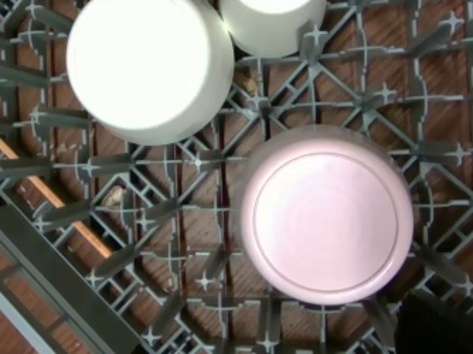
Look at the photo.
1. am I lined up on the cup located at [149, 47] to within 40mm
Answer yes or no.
Yes
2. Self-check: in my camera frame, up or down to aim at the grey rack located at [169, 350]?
Down
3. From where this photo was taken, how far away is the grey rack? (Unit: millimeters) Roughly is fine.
376mm
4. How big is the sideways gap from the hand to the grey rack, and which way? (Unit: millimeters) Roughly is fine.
6mm left
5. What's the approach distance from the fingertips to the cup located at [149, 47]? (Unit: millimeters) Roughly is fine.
223mm
